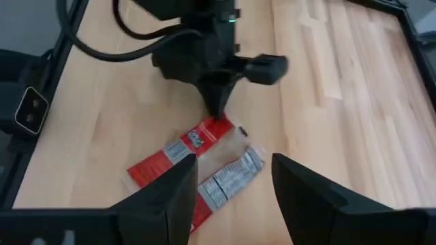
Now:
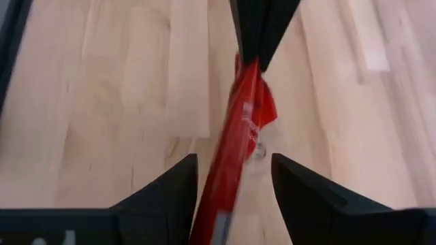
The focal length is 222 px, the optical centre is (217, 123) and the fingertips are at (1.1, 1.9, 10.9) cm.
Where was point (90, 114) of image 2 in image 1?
[115, 108]
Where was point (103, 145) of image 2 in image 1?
[122, 130]
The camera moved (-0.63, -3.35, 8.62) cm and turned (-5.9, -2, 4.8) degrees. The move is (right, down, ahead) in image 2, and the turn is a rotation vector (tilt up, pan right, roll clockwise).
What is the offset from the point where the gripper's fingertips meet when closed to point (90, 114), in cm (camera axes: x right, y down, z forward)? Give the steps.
Same point in image 1: (115, 108)
Lens distortion: small
With the camera's turn undone = (115, 108) rotated by (5.9, 2, -4.8) degrees = (121, 94)
Parallax in x = 121 − 90 = 31 px
Pixels from centre = 121 − 217 = -96 px
Depth = (focal length × move right − pixels from centre × move ahead) / parallax = (222 × (-0.63) − (-96) × 8.62) / 31 = (-139.86 − (-827.52)) / 31 = 687.66 / 31 = 22.2 cm
Right of the camera = (x − centre x) × depth / focal length = (90 − 217) × 22.2 / 222 = -12.7 cm
Down from the camera = (y − centre y) × depth / focal length = (114 − 123) × 22.2 / 222 = -0.9 cm
Offset = (right, down, depth) − fingertips = (-12.7, -0.9, 22.2) − (1.1, 1.9, 10.9) = (-13.8, -2.8, 11.3) cm
Between the fingers? no
